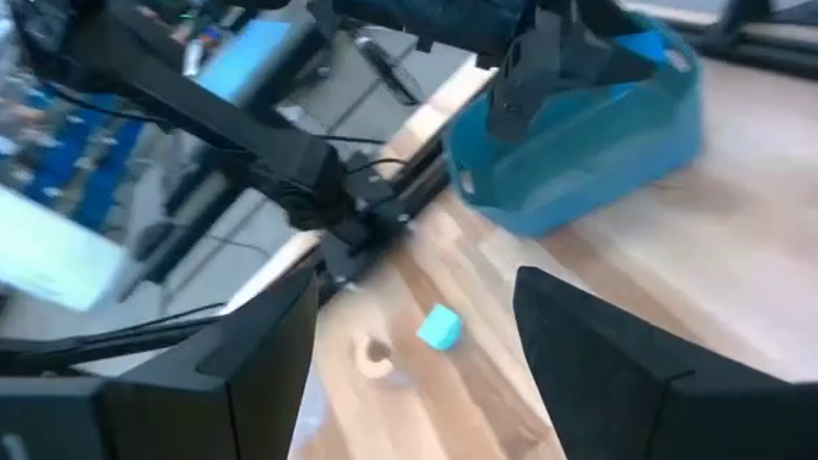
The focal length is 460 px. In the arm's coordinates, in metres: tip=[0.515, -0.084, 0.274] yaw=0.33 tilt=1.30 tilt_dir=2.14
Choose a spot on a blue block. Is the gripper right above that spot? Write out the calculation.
Blue block: pixel (439, 333)
Where the gripper would land: below the picture
Gap right in the picture ≈ -0.141 m
Gap up in the picture ≈ 0.173 m
Picture right, in the arm's axes = (cos(yaw), sin(yaw)) = (cos(0.33), sin(0.33)) = (0.946, 0.324)
Picture up, in the arm's axes = (-sin(yaw), cos(yaw)) = (-0.324, 0.946)
Move = gap right * picture right + gap up * picture up = -0.141 * (0.946, 0.324) + 0.173 * (-0.324, 0.946) = (-0.189, 0.118) m
New position = tip + move = (0.515, -0.084) + (-0.189, 0.118) = (0.326, 0.034) m
Length of the move = sqrt((-0.189)^2 + 0.118^2) = 0.223 m
Lined up (within 0.02 m)? 0.223 >= 0.02, so no
